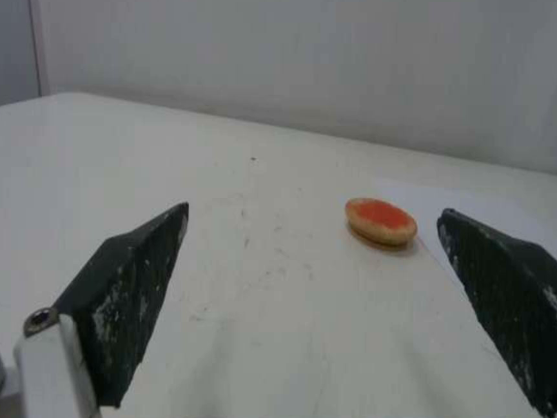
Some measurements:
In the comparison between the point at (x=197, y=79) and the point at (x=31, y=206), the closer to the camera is the point at (x=31, y=206).
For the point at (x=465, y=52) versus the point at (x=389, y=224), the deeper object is the point at (x=465, y=52).
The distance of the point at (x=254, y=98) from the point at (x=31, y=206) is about 15.4in.
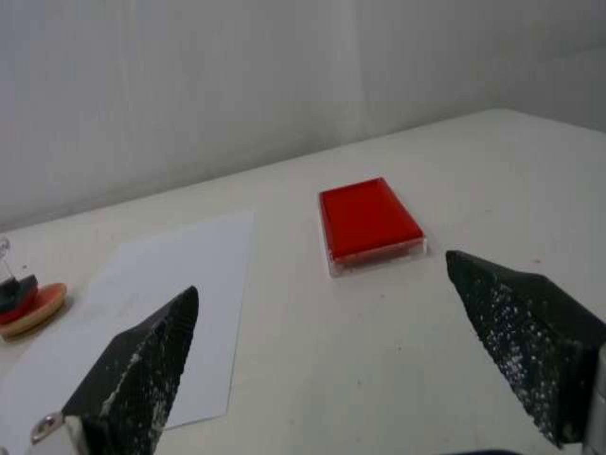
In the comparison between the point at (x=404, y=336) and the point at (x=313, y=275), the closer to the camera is the point at (x=404, y=336).
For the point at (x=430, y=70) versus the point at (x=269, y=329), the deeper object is the point at (x=430, y=70).
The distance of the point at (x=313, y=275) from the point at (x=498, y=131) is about 16.4in.
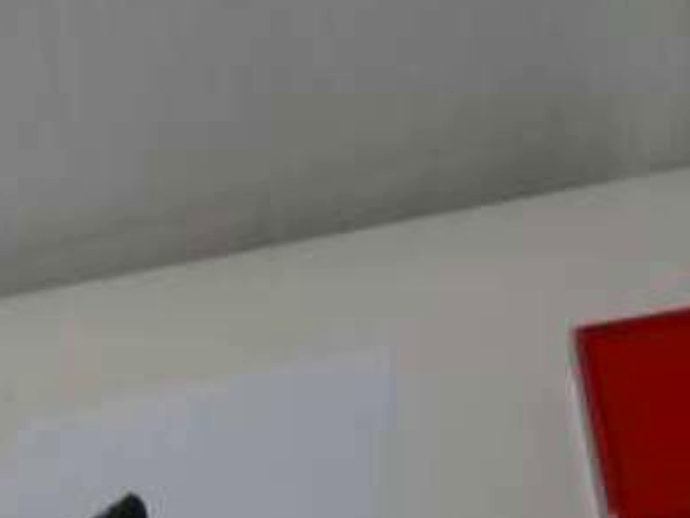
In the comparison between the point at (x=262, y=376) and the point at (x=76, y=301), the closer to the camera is the point at (x=262, y=376).
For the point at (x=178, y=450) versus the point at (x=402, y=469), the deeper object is the point at (x=178, y=450).
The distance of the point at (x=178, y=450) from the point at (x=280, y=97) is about 11.1in.
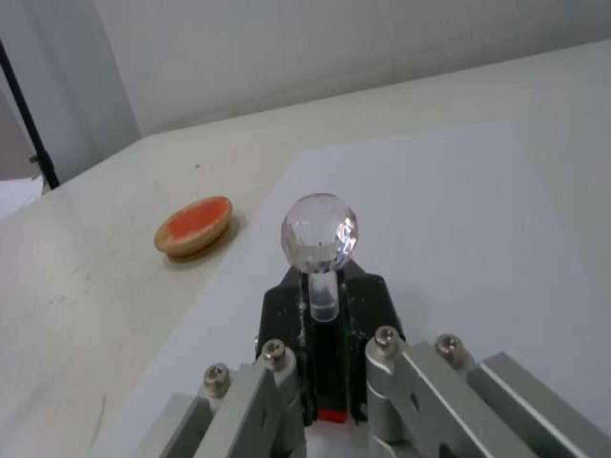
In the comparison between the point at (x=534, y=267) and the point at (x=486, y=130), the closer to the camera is the point at (x=534, y=267).
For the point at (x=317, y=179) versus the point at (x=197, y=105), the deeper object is the point at (x=197, y=105).
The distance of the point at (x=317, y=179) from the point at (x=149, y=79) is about 24.7in.
